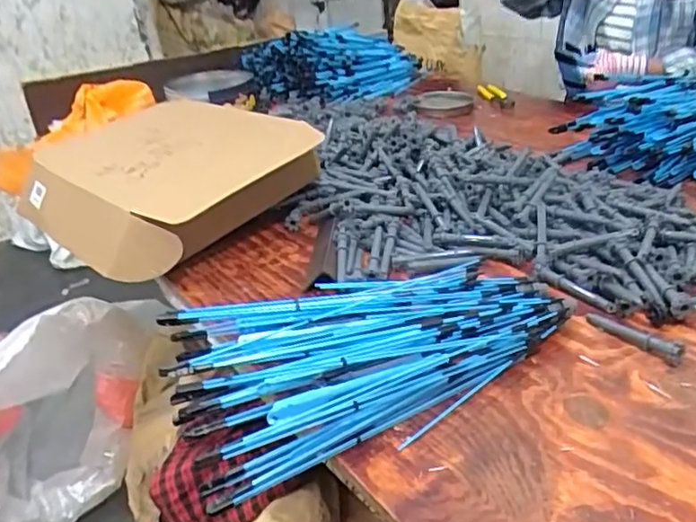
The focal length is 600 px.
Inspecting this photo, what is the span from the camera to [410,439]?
1.546 ft

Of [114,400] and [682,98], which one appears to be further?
[114,400]

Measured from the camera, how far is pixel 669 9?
130.2 centimetres

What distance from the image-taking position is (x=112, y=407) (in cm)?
143.6

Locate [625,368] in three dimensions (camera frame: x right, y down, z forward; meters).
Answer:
(0.248, 0.096, 0.521)

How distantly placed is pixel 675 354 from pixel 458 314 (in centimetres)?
19.6

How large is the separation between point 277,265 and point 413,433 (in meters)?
0.345

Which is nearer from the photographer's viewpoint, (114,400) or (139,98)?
(139,98)

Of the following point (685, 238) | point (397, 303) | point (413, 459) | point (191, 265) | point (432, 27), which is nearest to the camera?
point (413, 459)

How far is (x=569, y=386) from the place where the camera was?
505 millimetres

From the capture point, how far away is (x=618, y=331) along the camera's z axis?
561 mm

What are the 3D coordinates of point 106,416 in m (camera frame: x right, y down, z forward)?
(-0.562, 0.364, 1.447)

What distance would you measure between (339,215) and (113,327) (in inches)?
32.40

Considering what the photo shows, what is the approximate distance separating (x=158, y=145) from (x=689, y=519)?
80.6 cm

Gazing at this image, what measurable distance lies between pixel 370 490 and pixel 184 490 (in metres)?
0.433

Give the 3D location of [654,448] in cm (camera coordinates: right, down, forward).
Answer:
(23.2, 14.2, 43.7)

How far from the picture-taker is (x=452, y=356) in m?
0.503

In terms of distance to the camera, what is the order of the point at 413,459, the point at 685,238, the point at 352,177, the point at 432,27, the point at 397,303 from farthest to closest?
the point at 432,27 > the point at 352,177 > the point at 685,238 > the point at 397,303 > the point at 413,459

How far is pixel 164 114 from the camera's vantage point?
3.616ft

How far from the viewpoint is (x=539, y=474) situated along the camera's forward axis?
428 mm

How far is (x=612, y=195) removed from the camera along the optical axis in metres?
0.747

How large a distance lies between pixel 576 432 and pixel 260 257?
0.458 metres

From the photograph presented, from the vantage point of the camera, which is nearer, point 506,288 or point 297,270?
point 506,288
